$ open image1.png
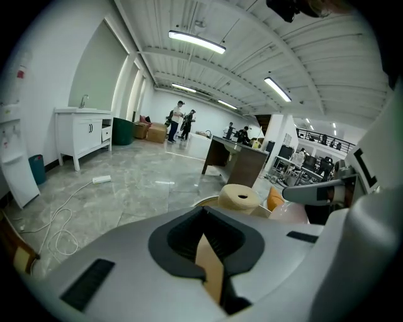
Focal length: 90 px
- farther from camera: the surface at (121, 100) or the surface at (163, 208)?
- the surface at (121, 100)
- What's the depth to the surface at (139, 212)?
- 0.69 meters
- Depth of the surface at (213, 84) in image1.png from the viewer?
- 3.41 meters
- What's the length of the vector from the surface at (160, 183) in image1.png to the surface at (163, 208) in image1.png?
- 0.43 meters
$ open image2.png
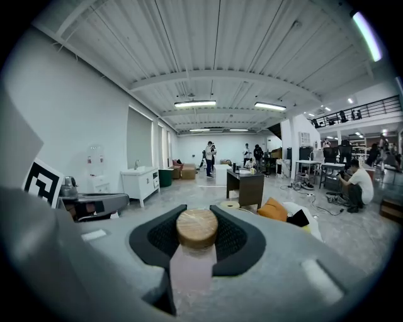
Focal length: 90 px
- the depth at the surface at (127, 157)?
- 2.16 meters
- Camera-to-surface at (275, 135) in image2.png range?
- 4.77 meters
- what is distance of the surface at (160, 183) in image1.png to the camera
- 1.17 meters
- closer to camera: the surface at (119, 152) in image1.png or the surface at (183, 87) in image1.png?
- the surface at (119, 152) in image1.png
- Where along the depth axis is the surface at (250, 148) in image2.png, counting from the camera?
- 5.14 meters
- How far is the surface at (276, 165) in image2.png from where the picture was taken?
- 3.61 meters
